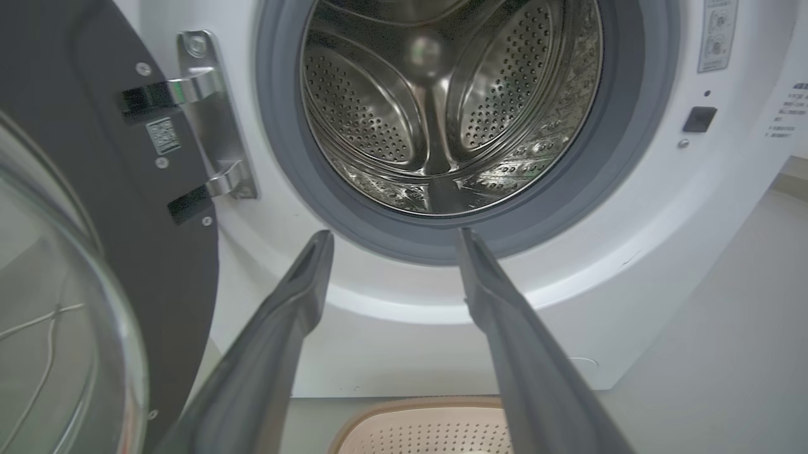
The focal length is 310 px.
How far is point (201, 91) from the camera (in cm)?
22.5
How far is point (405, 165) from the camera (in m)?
0.713
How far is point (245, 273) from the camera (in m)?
0.337
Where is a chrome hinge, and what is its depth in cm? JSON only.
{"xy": [209, 120], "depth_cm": 25.3}
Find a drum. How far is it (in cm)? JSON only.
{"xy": [441, 106], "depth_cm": 63.2}
